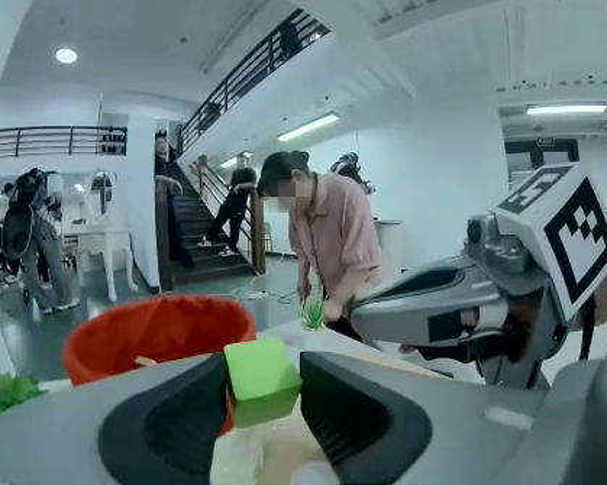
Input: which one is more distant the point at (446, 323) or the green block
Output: The point at (446, 323)
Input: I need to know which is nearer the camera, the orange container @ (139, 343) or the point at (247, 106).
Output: The orange container @ (139, 343)
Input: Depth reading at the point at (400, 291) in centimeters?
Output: 17.4 cm
